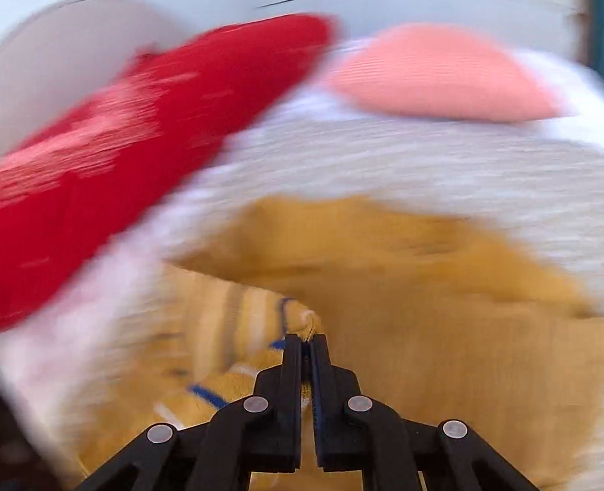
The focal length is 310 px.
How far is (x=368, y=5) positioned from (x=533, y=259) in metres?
1.932

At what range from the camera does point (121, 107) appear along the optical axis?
0.394m

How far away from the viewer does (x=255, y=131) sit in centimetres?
58.3

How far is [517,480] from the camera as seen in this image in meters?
0.042

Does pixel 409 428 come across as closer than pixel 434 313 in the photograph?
Yes

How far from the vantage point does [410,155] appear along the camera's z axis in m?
0.432

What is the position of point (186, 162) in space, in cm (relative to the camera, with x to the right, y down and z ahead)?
(-19.7, -14.4, 48.5)

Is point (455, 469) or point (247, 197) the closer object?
point (455, 469)

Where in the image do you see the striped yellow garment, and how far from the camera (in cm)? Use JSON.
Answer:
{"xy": [455, 317], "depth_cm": 24.7}

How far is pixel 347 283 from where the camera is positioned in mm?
300

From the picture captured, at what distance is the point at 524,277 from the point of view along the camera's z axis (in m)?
0.252

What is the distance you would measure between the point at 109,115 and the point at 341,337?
457mm

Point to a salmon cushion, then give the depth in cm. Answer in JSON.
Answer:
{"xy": [440, 72], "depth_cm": 38.9}

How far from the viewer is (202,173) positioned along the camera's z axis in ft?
1.686

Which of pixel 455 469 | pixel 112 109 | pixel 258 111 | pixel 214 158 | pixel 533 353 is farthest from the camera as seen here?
pixel 258 111

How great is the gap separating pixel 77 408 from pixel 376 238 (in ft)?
1.315

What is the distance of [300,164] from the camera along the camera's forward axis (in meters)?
0.463

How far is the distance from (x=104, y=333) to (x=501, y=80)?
674 millimetres

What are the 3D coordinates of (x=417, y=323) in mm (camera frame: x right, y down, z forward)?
(103, 68, 254)
